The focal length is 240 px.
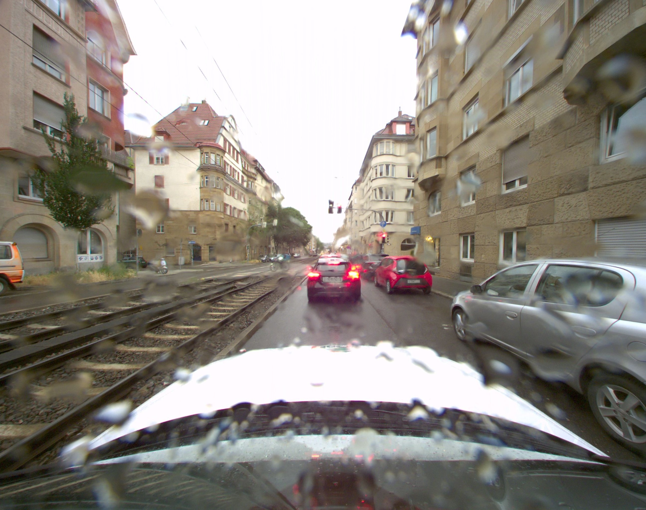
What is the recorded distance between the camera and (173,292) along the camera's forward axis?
10266 millimetres

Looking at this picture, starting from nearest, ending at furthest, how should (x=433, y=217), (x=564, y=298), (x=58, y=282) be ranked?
(x=564, y=298), (x=58, y=282), (x=433, y=217)

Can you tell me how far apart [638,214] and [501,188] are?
15.1ft

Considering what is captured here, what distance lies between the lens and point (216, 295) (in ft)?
30.9

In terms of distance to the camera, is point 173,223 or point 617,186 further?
point 173,223

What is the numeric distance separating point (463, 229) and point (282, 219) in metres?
49.4

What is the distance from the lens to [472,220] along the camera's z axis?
11.4 metres

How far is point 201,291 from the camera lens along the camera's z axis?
33.4ft

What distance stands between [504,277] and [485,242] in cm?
833

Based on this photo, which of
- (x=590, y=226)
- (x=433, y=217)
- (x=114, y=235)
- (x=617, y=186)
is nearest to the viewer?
(x=617, y=186)

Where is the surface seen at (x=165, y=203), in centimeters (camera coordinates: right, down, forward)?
(-2314, -700, 3445)

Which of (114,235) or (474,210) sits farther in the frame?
(114,235)

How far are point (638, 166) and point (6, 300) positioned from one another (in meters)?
18.3

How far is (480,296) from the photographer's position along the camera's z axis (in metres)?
3.77

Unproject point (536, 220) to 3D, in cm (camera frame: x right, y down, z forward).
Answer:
(685, -107, 793)

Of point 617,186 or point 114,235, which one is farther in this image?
point 114,235

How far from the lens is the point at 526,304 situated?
286 centimetres

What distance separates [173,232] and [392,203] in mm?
31415

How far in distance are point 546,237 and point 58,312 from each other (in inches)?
545

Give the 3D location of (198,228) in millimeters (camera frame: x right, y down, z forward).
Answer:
(-18494, -3523, 34494)

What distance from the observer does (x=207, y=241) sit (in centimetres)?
3454

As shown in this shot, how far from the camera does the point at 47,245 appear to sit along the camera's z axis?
14280mm

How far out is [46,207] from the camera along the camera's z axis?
1386cm
